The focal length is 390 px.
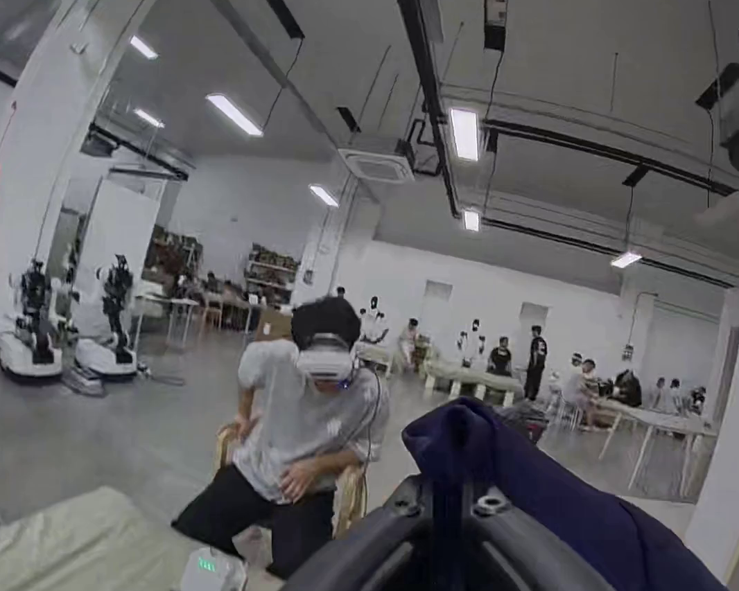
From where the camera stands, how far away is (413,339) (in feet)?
28.033

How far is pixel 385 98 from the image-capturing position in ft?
23.183

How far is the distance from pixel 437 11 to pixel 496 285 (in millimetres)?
5736

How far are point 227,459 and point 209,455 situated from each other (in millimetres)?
1427

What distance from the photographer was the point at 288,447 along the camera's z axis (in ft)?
4.161

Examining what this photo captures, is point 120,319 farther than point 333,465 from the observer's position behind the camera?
Yes

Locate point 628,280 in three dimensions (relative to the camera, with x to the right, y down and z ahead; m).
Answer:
(5.796, -0.422, 7.582)

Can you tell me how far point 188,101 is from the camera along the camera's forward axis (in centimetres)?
824.9

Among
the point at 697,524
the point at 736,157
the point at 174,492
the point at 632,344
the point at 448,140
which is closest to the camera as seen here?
the point at 697,524

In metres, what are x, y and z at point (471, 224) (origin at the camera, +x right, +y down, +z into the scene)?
(2.093, -1.496, 7.941)

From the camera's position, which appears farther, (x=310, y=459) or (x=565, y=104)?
(x=565, y=104)

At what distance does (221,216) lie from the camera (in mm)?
9772

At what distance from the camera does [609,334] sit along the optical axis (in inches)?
295.81

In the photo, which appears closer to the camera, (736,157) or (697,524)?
(697,524)

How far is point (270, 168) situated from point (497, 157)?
554.8 centimetres

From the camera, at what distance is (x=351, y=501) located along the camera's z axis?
1276 mm

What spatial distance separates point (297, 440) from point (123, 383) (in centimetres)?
304.8

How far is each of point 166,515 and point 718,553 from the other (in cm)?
238.7

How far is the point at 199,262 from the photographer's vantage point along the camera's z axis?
977.5cm

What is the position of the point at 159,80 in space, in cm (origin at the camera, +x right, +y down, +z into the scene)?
(-489.3, -476.5, 736.9)

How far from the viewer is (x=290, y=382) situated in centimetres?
129.2

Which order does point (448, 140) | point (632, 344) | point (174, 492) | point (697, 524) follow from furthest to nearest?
point (632, 344) > point (448, 140) > point (174, 492) > point (697, 524)

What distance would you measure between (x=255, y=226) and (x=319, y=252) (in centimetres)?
183.5
